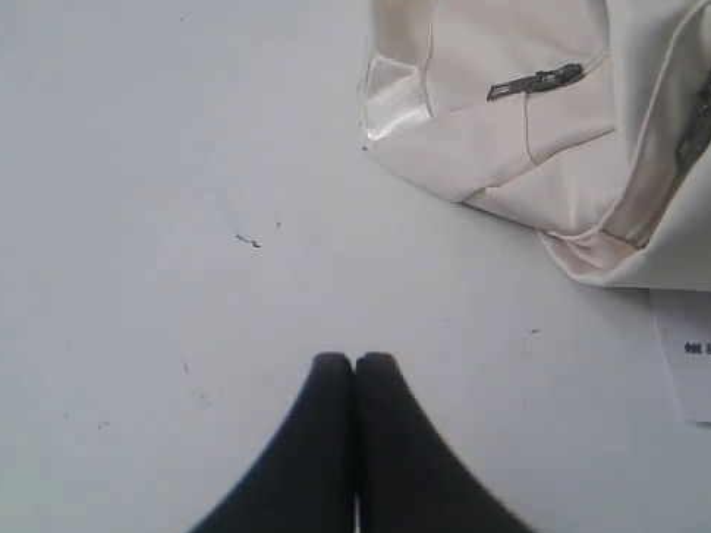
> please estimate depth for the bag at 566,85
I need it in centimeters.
about 30.0 centimeters
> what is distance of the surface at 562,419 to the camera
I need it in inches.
about 10.5 inches
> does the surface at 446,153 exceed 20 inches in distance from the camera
no
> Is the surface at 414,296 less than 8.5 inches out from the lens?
no
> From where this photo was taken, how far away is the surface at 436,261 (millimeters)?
about 321 millimeters
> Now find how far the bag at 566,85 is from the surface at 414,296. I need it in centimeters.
about 10.9 centimeters
